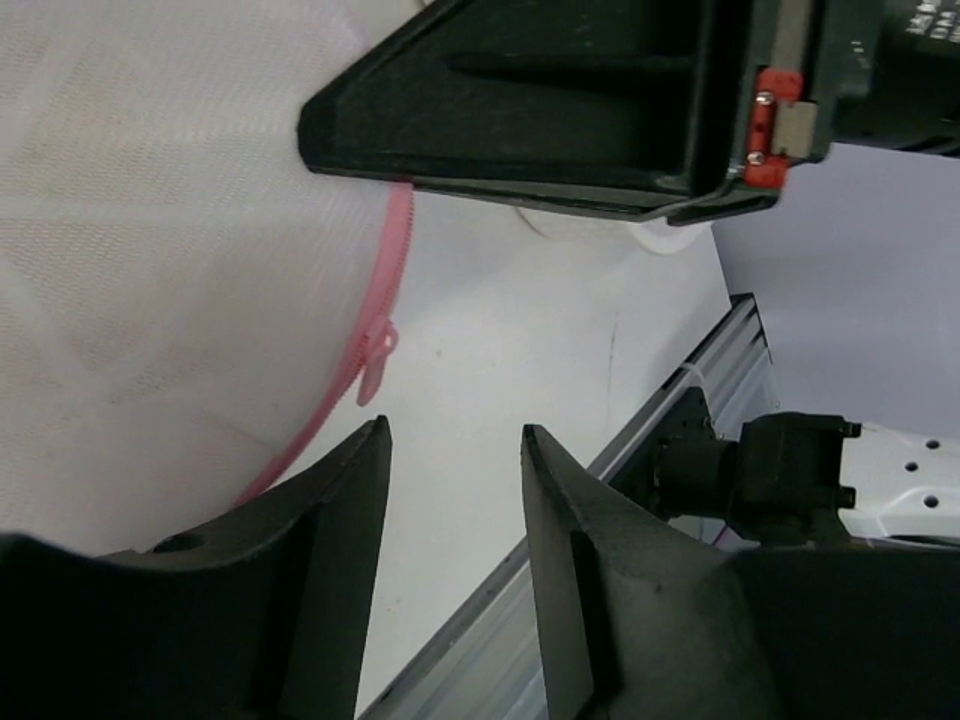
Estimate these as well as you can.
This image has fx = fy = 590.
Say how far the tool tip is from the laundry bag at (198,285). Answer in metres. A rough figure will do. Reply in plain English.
Distance from the fingertips to the laundry bag: 0.07 m.
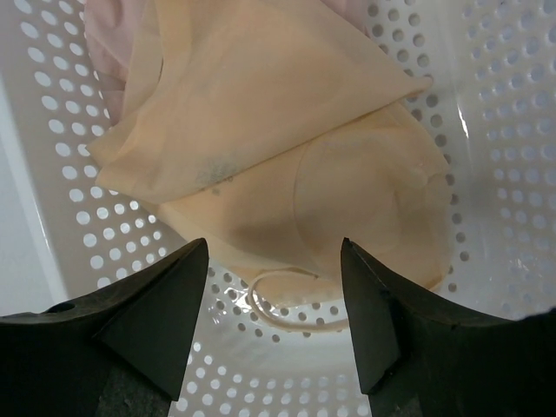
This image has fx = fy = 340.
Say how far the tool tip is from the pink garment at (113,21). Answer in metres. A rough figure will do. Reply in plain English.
Distance from the fingertips to the pink garment at (113,21): 0.14 m.
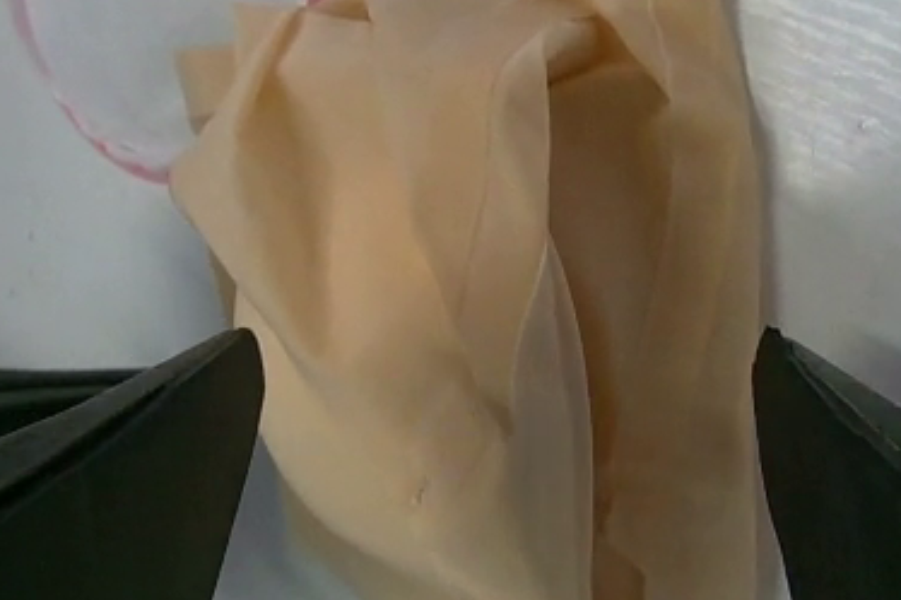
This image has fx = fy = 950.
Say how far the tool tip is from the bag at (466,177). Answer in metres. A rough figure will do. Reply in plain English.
Distance from the fingertips to the bag at (466,177): 0.03 m.
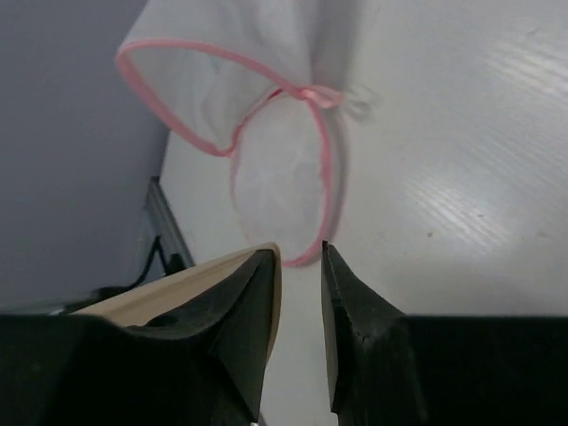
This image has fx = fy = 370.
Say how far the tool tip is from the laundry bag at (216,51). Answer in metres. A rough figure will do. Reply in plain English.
Distance from the fingertips to the laundry bag at (216,51): 0.18 m.
